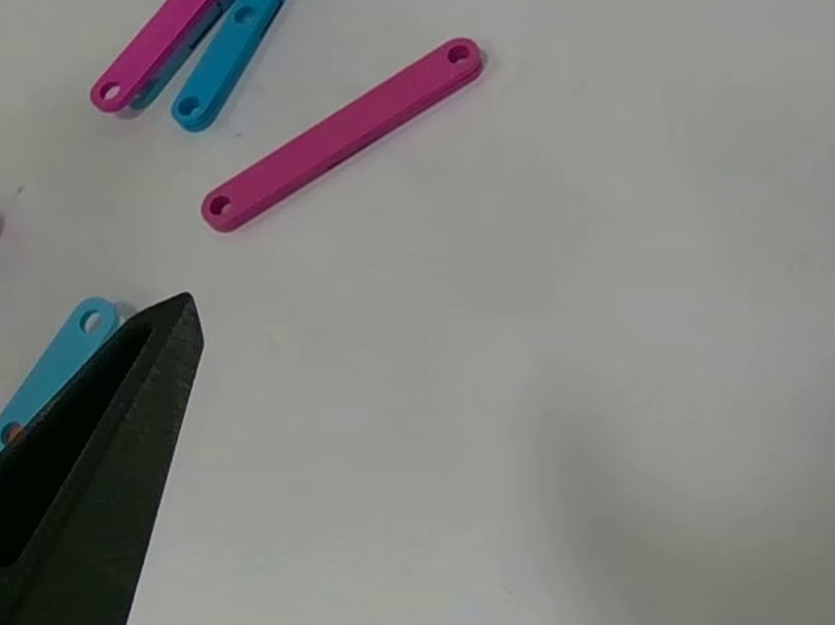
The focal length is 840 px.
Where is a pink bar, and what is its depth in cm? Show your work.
Position in the image: (430, 80)
Edges: (207, 221), (479, 48)
Size in the image = sqrt((479 - 207)^2 + (221 - 48)^2) = 322 px
Actual size ≈ 12.7 cm
Depth = focal length * actual size / size in the image = 840 * 12.7 / 322 = 33.1 cm
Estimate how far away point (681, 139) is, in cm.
30.6
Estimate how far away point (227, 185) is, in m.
0.332
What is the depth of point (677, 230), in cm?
29.2
